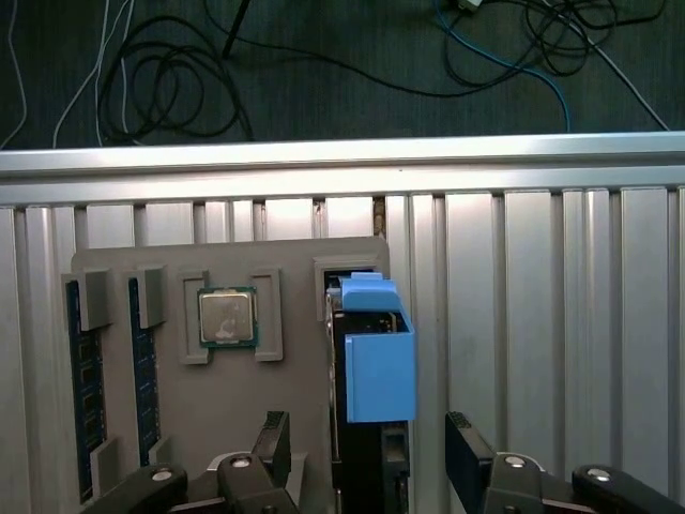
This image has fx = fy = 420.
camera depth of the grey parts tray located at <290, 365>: 27.6 cm
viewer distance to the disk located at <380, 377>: 12.3 cm
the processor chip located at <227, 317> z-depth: 26.2 cm
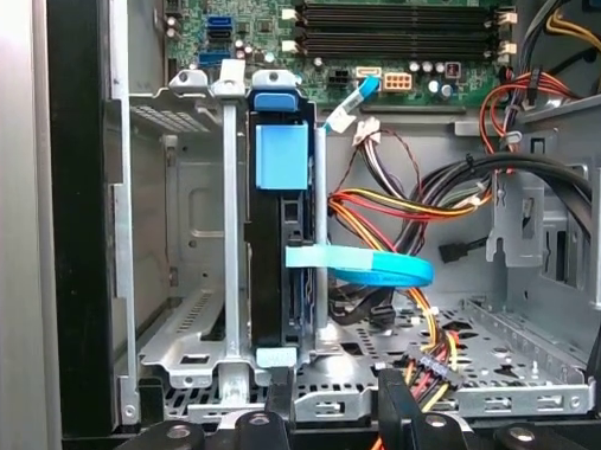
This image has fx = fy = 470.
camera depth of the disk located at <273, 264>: 19.8 cm
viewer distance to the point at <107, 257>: 17.6 cm
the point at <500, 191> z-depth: 29.3 cm
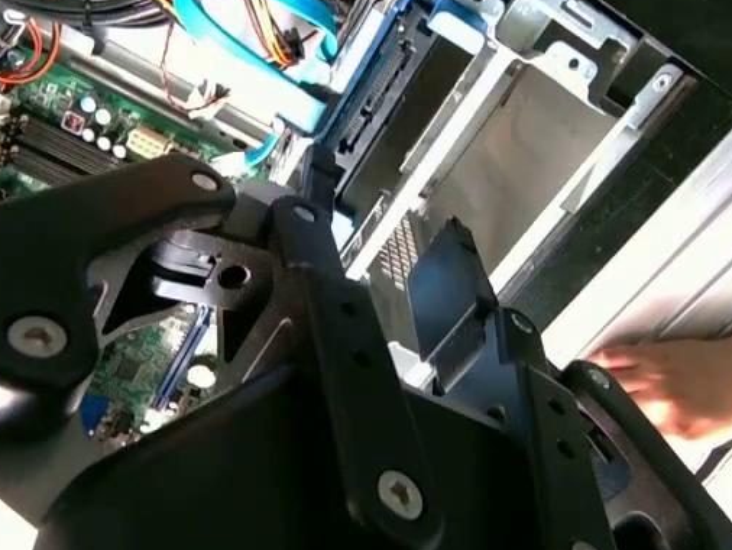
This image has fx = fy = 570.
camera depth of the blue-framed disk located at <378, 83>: 17.8 cm
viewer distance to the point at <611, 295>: 41.2 cm
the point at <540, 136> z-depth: 24.8 cm
